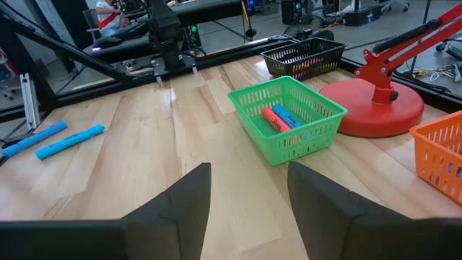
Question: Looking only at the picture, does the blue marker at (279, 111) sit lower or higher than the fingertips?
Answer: Higher.

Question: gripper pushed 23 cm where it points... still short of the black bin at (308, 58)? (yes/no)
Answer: Yes.

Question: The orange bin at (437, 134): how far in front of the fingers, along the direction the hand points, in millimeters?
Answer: Around 132 mm.

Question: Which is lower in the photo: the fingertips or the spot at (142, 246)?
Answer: The spot at (142, 246).

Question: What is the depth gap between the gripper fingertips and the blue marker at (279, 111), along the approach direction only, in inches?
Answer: Around 10.8 in.

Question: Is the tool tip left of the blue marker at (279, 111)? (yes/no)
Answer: Yes.

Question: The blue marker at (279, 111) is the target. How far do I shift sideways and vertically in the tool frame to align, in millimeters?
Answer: Right 72 mm; down 48 mm.

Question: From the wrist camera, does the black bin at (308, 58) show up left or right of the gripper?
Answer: Right.

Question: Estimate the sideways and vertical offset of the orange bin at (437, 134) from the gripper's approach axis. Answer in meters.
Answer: Right 0.209 m; down 0.033 m.

